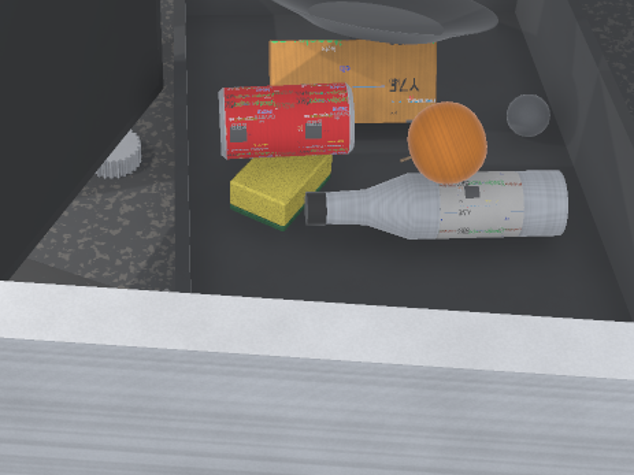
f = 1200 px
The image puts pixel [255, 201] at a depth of 109.3 centimetres.
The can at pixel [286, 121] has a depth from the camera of 107.9 centimetres.
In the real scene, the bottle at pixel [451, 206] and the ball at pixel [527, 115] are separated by 18.0 centimetres, point to point.
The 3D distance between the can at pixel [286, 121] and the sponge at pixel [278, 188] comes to 6.2 centimetres.
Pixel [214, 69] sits 127.4 centimetres from the camera.
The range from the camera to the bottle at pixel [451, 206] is 106.4 centimetres.
